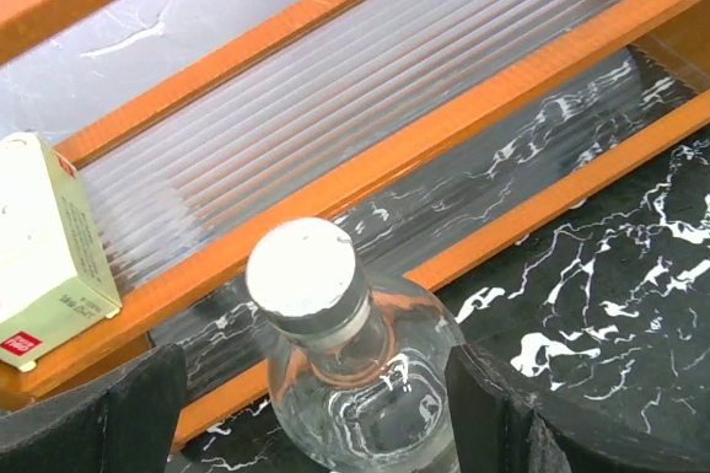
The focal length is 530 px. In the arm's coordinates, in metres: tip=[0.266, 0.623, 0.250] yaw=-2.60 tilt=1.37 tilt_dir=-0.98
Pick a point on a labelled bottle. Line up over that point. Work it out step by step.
Labelled bottle: at (371, 333)
Spot straight below the gripper: (367, 419)
Error right in the picture ≈ 0.012 m
Error up in the picture ≈ 0.015 m
Picture right, in the arm's axes = (cos(yaw), sin(yaw)) = (cos(-2.60), sin(-2.60)) = (-0.857, -0.516)
Picture up, in the arm's axes = (-sin(yaw), cos(yaw)) = (0.516, -0.857)
Move = error right × picture right + error up × picture up = 0.012 × (-0.857, -0.516) + 0.015 × (0.516, -0.857) = (-0.003, -0.019) m
New position = tip + move = (0.266, 0.623) + (-0.003, -0.019) = (0.263, 0.604) m
Length of the move = √((-0.003)² + (-0.019)²) = 0.019 m
Lined up to begin with (within 0.02 m)? 0.019 < 0.02, so yes
